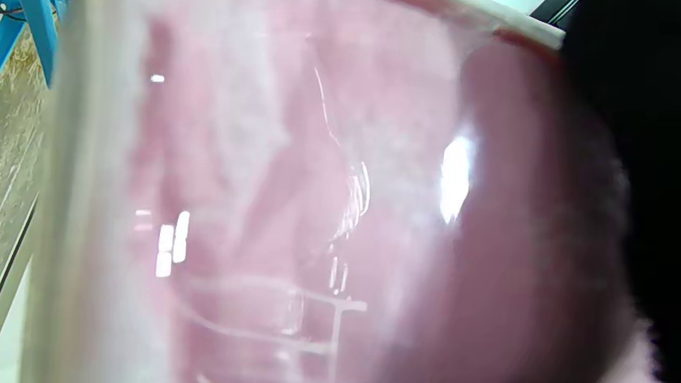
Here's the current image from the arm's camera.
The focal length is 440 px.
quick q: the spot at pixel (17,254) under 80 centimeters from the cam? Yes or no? Yes
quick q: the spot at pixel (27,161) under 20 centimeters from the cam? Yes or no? No
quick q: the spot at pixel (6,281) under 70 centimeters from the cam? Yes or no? Yes
